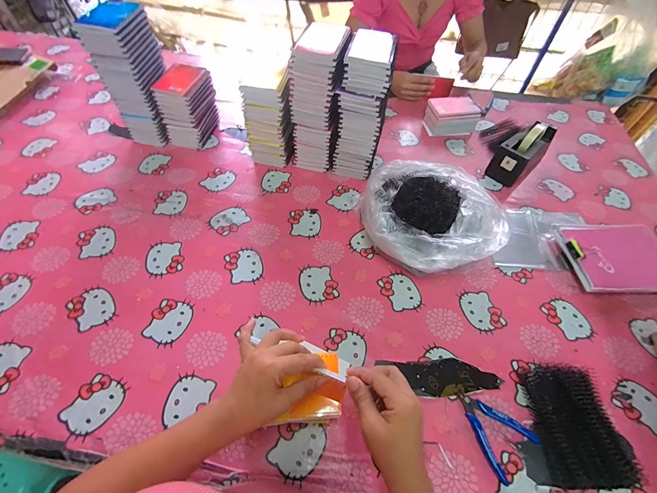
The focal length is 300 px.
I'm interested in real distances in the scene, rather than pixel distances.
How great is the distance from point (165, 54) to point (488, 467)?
5.060 feet

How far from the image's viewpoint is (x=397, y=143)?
88.8 cm

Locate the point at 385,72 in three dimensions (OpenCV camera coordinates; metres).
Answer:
(0.107, -0.327, 0.572)

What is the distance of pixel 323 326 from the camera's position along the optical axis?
0.554 meters

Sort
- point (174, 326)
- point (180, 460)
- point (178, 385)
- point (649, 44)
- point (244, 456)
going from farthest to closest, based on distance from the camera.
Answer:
point (649, 44)
point (174, 326)
point (178, 385)
point (244, 456)
point (180, 460)

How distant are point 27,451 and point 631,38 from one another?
2222 millimetres

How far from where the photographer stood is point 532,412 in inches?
18.92

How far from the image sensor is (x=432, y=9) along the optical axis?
104.8cm

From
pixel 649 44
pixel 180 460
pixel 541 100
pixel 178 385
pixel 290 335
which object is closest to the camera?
pixel 180 460

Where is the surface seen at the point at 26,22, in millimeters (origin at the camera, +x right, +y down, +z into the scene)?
(-1469, -1092, 1478)

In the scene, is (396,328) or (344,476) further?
(396,328)

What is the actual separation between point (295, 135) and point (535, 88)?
56.19 inches

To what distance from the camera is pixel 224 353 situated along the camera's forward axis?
0.522 metres

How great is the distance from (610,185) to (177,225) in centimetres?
111.0

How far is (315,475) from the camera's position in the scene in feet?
1.399

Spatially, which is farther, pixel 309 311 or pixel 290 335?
pixel 309 311

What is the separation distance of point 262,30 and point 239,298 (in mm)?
1960

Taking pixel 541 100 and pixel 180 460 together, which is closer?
pixel 180 460

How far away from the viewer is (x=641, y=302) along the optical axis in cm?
60.5

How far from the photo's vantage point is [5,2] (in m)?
1.419

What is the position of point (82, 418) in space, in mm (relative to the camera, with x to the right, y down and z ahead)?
(-369, 258, 455)

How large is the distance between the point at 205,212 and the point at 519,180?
0.813 m

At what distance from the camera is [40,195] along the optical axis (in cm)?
72.1
